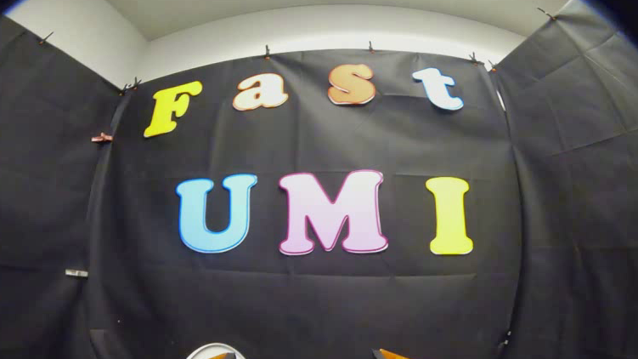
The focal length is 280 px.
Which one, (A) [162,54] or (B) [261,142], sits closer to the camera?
(B) [261,142]

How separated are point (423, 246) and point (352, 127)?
1.878 feet

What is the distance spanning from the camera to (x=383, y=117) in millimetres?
1087

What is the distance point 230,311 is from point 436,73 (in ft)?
4.783

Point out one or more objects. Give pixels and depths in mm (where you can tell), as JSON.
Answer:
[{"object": "black cloth wall", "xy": [309, 302], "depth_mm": 799}, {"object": "white wall", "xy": [318, 25]}]

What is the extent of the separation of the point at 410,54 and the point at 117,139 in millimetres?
1621

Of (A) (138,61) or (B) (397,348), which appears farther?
(A) (138,61)

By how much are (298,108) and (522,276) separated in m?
1.177

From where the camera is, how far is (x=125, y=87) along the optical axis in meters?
1.527

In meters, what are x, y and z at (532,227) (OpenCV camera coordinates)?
(0.814, 0.152, 0.823)

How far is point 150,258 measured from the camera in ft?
3.042

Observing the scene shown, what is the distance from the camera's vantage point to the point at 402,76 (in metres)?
1.187

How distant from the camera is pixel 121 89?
4.885 feet

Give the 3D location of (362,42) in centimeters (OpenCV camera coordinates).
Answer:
(23.5, -87.3, 134.8)

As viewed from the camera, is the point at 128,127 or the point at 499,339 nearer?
the point at 499,339

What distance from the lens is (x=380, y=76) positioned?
46.95 inches

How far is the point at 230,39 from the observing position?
1.509 meters

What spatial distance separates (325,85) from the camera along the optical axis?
1.191 meters
